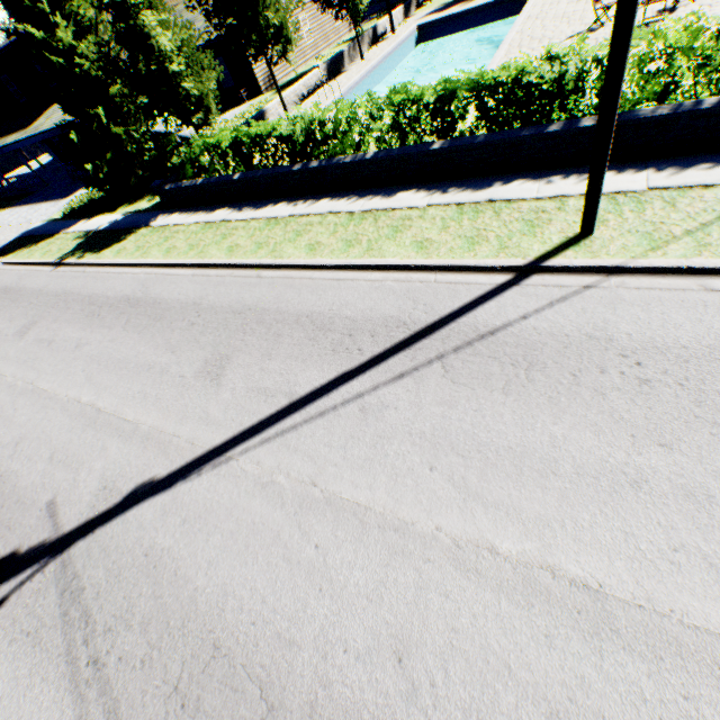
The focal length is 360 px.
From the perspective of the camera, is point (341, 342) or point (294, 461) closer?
point (294, 461)

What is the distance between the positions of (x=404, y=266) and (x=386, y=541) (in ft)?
16.0

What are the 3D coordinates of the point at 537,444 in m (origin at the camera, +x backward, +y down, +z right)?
(-4.09, 0.96, 2.01)

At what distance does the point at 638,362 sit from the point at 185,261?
10.4 m

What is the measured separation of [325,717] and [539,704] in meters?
1.77

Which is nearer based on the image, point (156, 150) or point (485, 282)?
point (485, 282)

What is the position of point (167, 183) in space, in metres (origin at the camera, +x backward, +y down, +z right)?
(-13.39, -6.55, -7.18)

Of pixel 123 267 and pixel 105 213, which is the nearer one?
pixel 123 267

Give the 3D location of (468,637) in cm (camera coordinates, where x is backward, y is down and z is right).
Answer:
(-318, 245, 96)

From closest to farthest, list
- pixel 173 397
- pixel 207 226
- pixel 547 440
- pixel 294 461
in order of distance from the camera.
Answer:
pixel 547 440, pixel 294 461, pixel 173 397, pixel 207 226

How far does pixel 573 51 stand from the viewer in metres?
6.83

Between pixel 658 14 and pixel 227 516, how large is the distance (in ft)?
63.9

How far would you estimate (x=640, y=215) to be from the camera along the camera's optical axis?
5.88 meters

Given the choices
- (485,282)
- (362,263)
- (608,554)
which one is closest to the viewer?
(608,554)

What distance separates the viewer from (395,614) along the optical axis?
3.45 metres

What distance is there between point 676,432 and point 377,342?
12.6ft

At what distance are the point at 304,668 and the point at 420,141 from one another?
33.7ft

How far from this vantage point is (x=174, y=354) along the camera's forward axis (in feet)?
24.2

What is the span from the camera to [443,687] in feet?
9.91

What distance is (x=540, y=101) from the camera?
293 inches

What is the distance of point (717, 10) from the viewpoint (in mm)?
10789

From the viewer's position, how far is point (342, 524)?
4.14 m

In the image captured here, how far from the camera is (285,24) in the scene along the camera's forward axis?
1434cm
